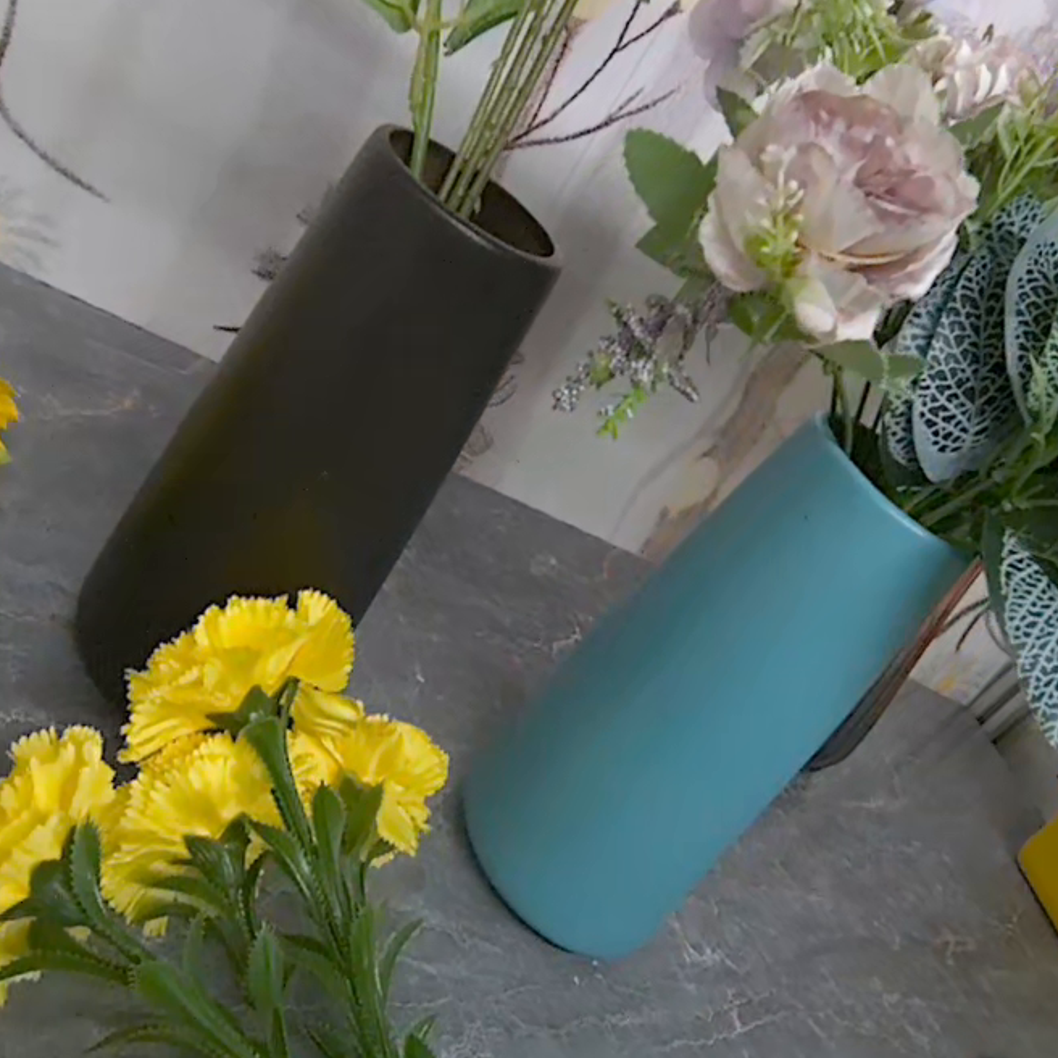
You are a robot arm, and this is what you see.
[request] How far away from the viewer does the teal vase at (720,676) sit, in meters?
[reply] Roughly 0.373 m from the viewpoint.
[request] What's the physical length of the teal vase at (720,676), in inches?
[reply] My estimate is 7.9 in.
